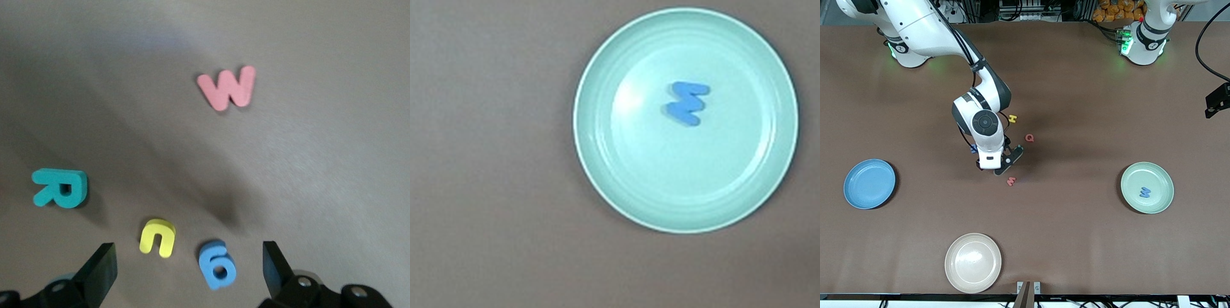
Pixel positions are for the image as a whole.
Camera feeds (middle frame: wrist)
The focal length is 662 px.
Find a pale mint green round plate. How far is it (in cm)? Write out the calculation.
Pixel: (759, 176)
Endpoints: (572, 121), (798, 121)
Size in pixels = 798 − 572 = 226 px
Physical size ≈ 20.1 cm
Depth = focal length × physical size ÷ size in pixels = 662 × 20.1 ÷ 226 = 58.9 cm
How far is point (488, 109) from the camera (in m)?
0.61
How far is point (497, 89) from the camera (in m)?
0.61
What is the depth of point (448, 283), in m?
0.63
